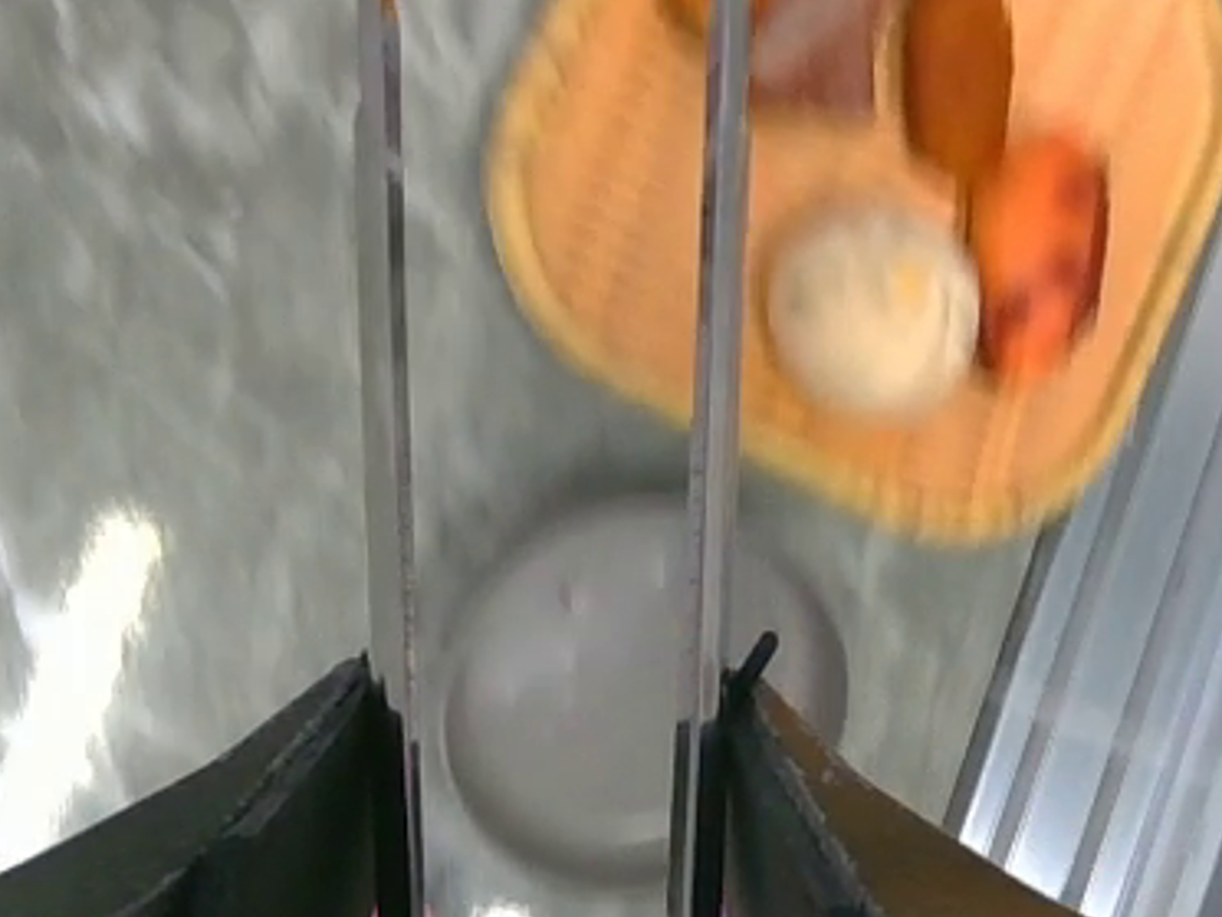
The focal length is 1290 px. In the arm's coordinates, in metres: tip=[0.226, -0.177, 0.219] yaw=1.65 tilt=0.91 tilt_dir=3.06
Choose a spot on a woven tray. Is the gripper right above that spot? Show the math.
Woven tray: pixel (1125, 41)
Where the gripper would land: (436, 617)
Offset right in the picture ≈ 0.200 m
Offset up in the picture ≈ 0.172 m
Picture right, in the arm's axes = (cos(yaw), sin(yaw)) = (cos(1.65), sin(1.65)) = (-0.079, 0.997)
Picture up, in the arm's axes = (-sin(yaw), cos(yaw)) = (-0.997, -0.079)
Move = offset right · picture right + offset up · picture up = 0.200 · (-0.079, 0.997) + 0.172 · (-0.997, -0.079) = (-0.187, 0.186) m
New position = tip + move = (0.226, -0.177) + (-0.187, 0.186) = (0.039, 0.009) m
Length of the move = √((-0.187)² + 0.186²) = 0.264 m
Lined up (within 0.02 m)? 0.264 ≥ 0.02, so no
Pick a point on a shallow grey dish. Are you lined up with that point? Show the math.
Shallow grey dish: pixel (563, 652)
Where the gripper would land: (436, 617)
Offset right in the picture ≈ 0.035 m
Offset up in the picture ≈ -0.010 m
Picture right, in the arm's axes = (cos(yaw), sin(yaw)) = (cos(1.65), sin(1.65)) = (-0.079, 0.997)
Picture up, in the arm's axes = (-sin(yaw), cos(yaw)) = (-0.997, -0.079)
Move = offset right · picture right + offset up · picture up = 0.035 · (-0.079, 0.997) + (-0.010) · (-0.997, -0.079) = (0.007, 0.036) m
New position = tip + move = (0.226, -0.177) + (0.007, 0.036) = (0.233, -0.141) m
Length of the move = √(0.007² + 0.036²) = 0.037 m
Lined up (within 0.02 m)? 0.037 ≥ 0.02, so no
